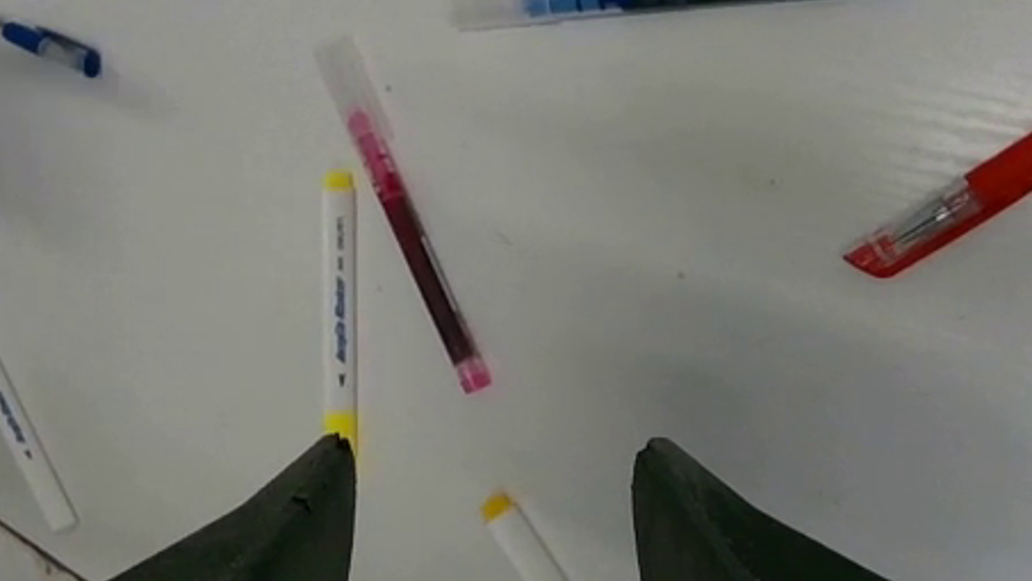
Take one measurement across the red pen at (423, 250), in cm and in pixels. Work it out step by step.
True size: about 14.4 cm
Edge pixels: (330, 41), (484, 387)
Size in the image = sqrt((484 - 330)^2 + (387 - 41)^2) = 379 px
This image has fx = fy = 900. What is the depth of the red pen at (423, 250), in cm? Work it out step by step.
Depth = focal length * true size / size in the image = 900 * 14.4 / 379 = 34.2 cm
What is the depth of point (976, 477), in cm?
24.6
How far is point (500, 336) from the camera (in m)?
0.316
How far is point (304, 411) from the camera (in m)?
0.366
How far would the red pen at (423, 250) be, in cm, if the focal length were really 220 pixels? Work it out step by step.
Depth = focal length * true size / size in the image = 220 * 14.4 / 379 = 8.4 cm
